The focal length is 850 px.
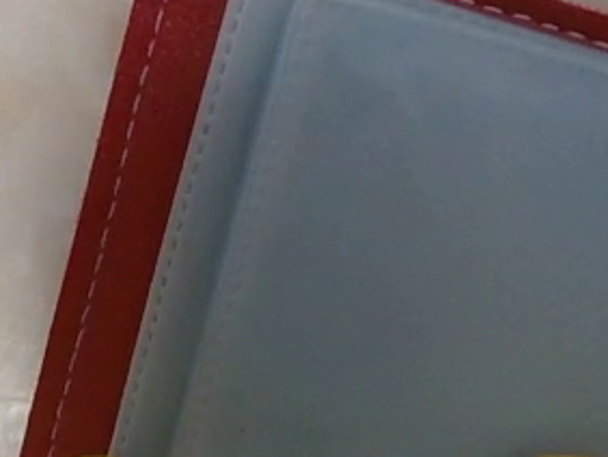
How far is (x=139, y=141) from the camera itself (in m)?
0.091

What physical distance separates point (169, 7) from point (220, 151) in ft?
0.053

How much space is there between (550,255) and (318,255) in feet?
0.078

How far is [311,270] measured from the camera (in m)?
0.088

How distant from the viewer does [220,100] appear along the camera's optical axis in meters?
0.087

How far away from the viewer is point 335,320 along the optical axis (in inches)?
3.49

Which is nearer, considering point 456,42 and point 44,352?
point 456,42

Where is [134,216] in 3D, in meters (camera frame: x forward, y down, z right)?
(0.092, -0.001, -0.018)

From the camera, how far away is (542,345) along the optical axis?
88 millimetres

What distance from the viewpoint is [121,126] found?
92 mm

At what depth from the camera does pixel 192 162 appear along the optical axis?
0.289 ft

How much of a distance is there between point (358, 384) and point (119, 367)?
26mm

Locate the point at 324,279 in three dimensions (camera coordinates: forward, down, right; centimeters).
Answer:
(8.8, 0.5, 0.2)

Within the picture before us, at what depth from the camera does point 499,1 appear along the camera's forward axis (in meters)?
0.087

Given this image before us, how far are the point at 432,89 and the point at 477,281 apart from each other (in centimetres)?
2.0

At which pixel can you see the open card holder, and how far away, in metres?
(494, 298), 0.087 metres
